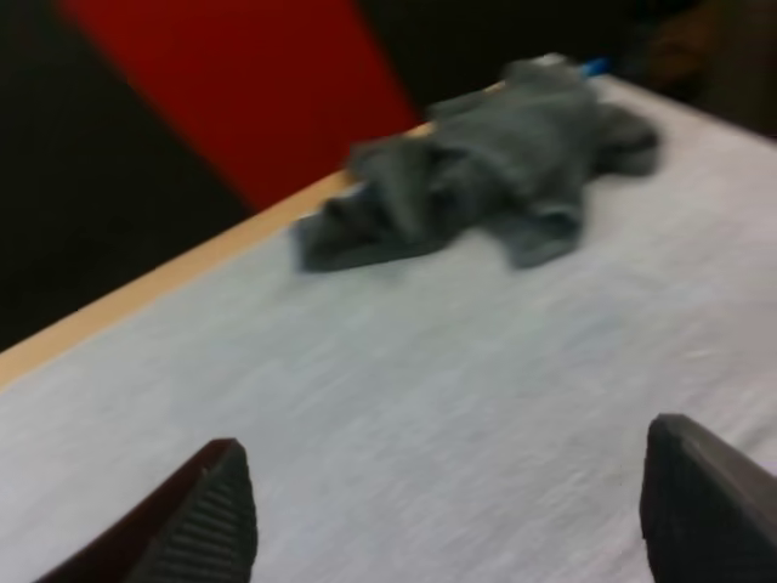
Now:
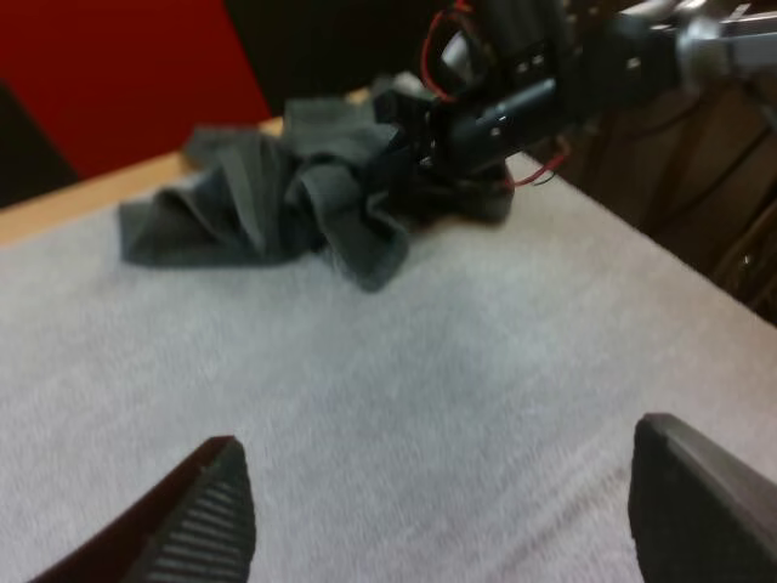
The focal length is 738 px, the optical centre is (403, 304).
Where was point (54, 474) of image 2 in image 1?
[263, 453]
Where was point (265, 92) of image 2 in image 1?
[418, 102]
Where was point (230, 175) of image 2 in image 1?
[382, 180]
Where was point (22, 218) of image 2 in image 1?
[217, 247]
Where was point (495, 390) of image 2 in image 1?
[659, 338]
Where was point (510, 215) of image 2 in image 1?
[659, 162]
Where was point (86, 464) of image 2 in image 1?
[288, 442]
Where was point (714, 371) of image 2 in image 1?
out of view
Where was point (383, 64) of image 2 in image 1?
[526, 51]
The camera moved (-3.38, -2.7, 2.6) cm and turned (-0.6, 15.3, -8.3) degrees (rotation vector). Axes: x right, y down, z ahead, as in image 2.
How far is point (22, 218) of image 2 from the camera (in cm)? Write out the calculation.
Match in image 1: (217, 247)
Lens distortion: small
Corrected for the turn = (217, 247) rotated by (0.6, -15.3, 8.3) degrees = (-1, 188)
Disparity in y = 188 - 218 = -30 px
Pixels from centre = 188 - 304 = -116 px
Depth = (focal length * move down - pixels from centre * move ahead) / disparity = (738 * (-2.7) - (-116) * 2.6) / (-30) = (-1992.6 - (-301.6)) / (-30) = -1691 / (-30) = 56.4 cm
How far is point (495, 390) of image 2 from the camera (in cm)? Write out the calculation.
Match in image 1: (659, 338)
Lens distortion: small
Corrected for the turn = (659, 338) rotated by (0.6, -15.3, 8.3) degrees = (446, 349)
Disparity in x = 446 - 495 = -49 px
Pixels from centre = 446 - 403 = 43 px
Depth = (focal length * move right - pixels from centre * move ahead) / disparity = (738 * (-3.38) - 43 * 2.6) / (-49) = (-2494.44 - 111.8) / (-49) = -2606.24 / (-49) = 53.2 cm
